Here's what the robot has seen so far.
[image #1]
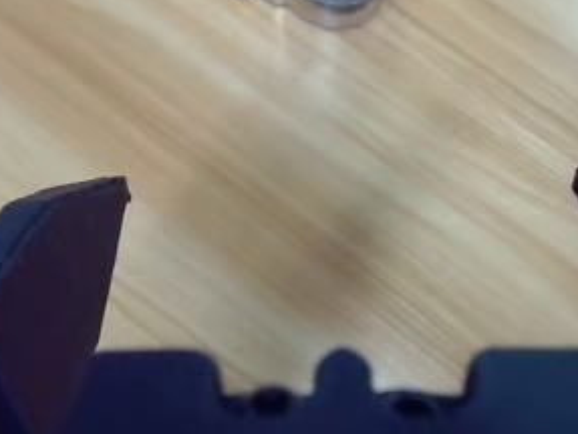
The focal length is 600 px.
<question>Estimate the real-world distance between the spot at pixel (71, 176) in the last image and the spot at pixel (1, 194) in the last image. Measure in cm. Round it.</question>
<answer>Best guess: 4 cm.</answer>
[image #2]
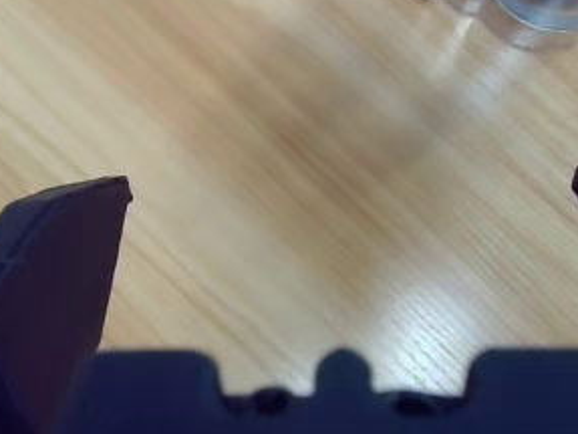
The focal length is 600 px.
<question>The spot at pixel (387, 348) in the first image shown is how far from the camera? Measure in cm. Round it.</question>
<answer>About 31 cm.</answer>
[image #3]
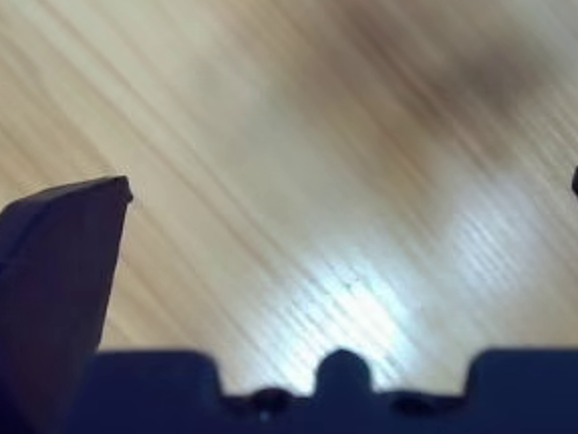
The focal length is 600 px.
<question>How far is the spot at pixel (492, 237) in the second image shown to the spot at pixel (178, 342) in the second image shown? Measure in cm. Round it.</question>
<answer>~16 cm</answer>
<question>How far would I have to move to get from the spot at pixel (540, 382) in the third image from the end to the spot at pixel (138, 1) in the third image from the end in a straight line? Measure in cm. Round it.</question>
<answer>My estimate is 35 cm.</answer>
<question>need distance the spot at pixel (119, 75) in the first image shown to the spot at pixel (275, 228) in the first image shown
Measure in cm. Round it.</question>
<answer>Just about 12 cm.</answer>
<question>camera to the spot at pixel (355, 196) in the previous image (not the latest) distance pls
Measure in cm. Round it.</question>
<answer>It's roughly 28 cm from the lens.</answer>
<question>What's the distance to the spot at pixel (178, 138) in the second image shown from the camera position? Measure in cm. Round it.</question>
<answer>Estimated at 29 cm.</answer>
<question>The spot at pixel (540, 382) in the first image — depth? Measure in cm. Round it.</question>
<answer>Looks like 5 cm.</answer>
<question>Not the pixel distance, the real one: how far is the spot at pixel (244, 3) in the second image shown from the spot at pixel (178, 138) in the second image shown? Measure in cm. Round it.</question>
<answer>I'd say 7 cm.</answer>
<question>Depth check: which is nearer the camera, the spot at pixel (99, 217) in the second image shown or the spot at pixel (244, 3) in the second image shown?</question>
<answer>The spot at pixel (99, 217) in the second image shown is in front.</answer>
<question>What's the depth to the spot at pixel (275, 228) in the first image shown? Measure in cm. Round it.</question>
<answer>I'd say 32 cm.</answer>
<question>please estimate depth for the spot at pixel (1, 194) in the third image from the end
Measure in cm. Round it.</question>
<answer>I'd estimate 33 cm.</answer>
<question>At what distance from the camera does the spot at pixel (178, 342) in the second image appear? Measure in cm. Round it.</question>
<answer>29 cm.</answer>
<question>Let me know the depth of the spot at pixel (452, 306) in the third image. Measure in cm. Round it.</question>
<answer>Maybe 22 cm.</answer>
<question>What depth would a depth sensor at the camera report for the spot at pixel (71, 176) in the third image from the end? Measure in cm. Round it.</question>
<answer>It's about 33 cm away.</answer>
